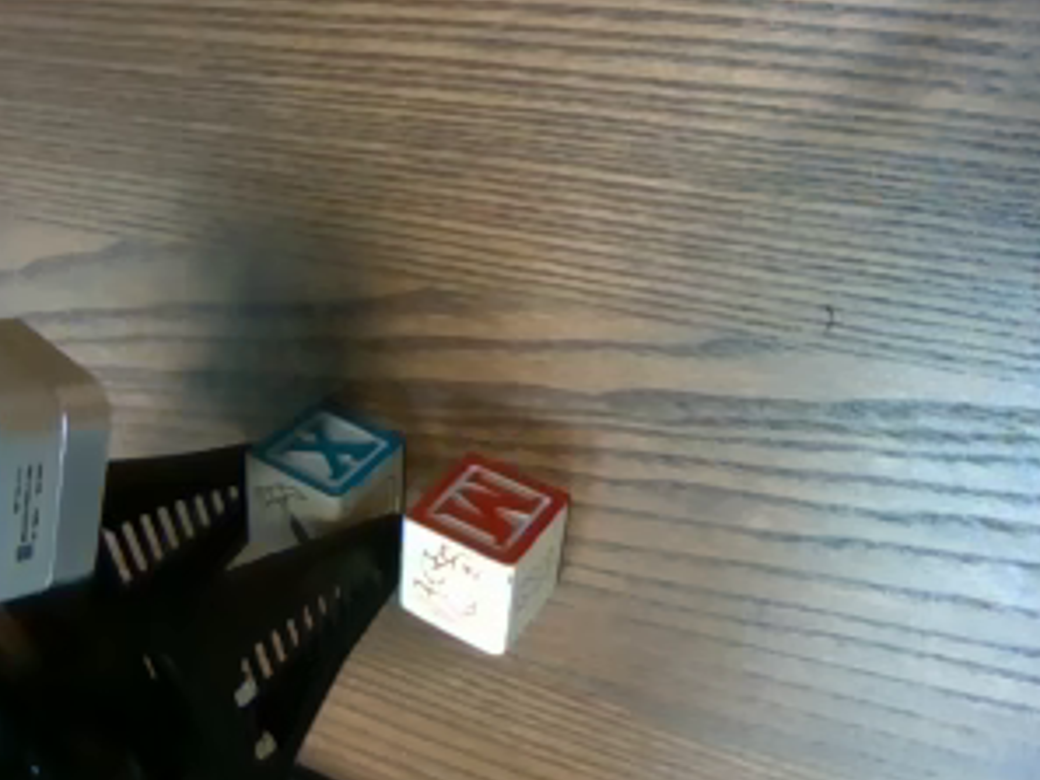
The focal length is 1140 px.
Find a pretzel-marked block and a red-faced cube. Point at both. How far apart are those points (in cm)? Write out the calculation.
Pretzel-marked block: pixel (327, 463), depth ~ 29.0 cm
Red-faced cube: pixel (484, 529), depth ~ 26.4 cm
Gap in the image plane ~ 4.3 cm
Depth gap = 29.0 - 26.4 = 2.6 cm
Distance = sqrt(gap in the image plane**2 + depth gap**2) = sqrt(4.3**2 + 2.6**2) = 5.0 cm
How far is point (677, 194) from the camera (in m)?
0.222
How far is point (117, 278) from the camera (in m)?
0.329
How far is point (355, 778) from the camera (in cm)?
39.5
